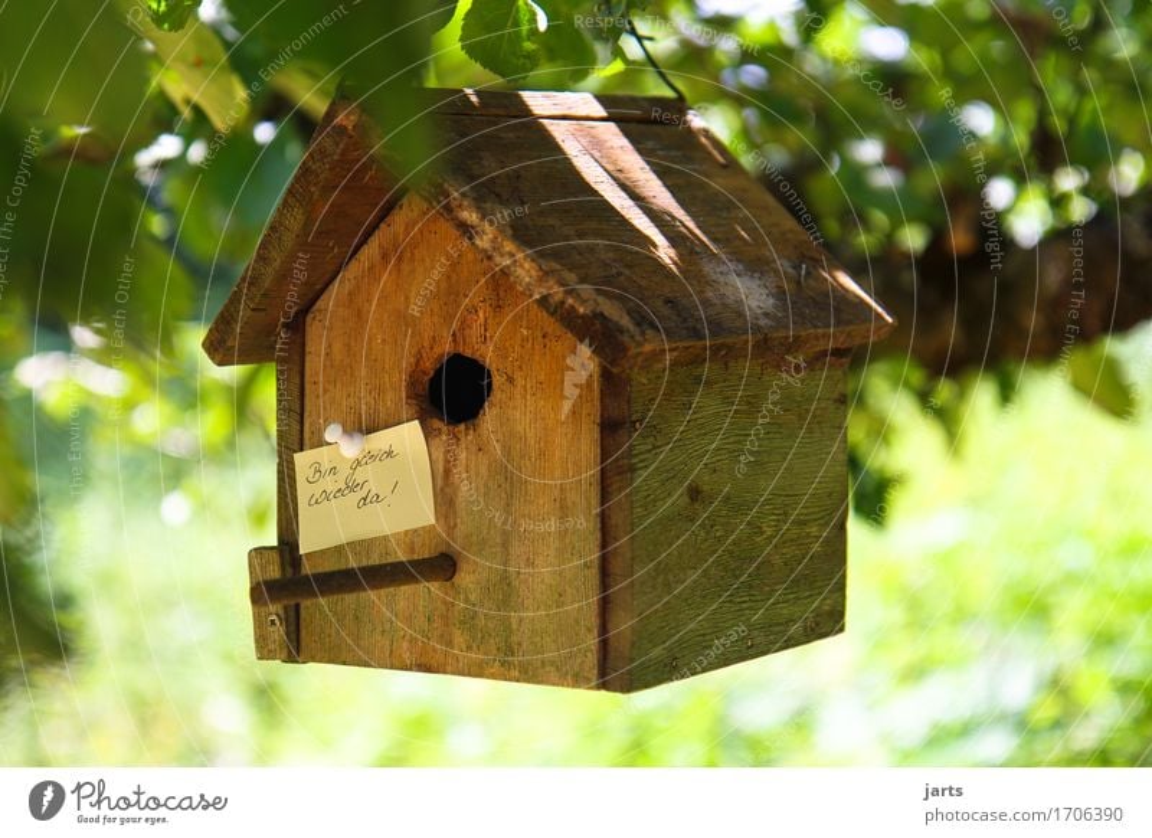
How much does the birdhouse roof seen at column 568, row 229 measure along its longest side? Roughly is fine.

It's about 273 millimeters long.

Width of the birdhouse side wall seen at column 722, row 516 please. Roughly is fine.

The birdhouse side wall seen at column 722, row 516: about 152 millimeters.

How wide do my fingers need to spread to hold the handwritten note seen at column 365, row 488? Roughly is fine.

Just about 66 millimeters.

